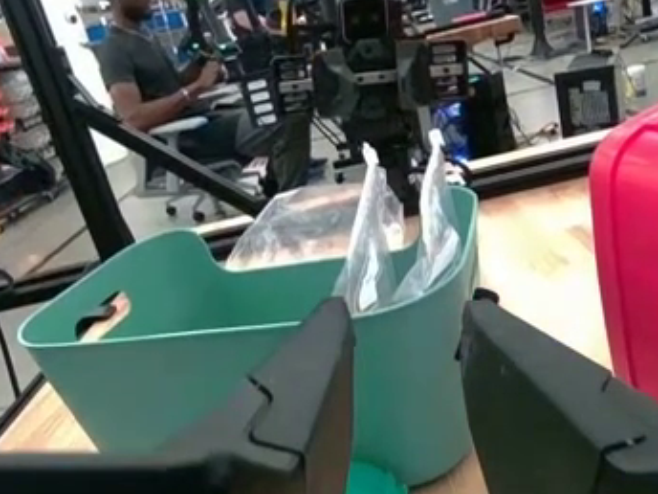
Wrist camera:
distance from the spot at pixel (605, 150) to the spot at pixel (570, 16)? (in centimetres) 564.8 cm
the camera and the spot at pixel (570, 16) less than 300 cm apart? (yes/no) No
What's the distance to the spot at pixel (431, 336) from the camera position? (in centimetres) 29.3 cm
Distance of the spot at pixel (132, 236) from the lens? (in centimetres) 82.1 cm
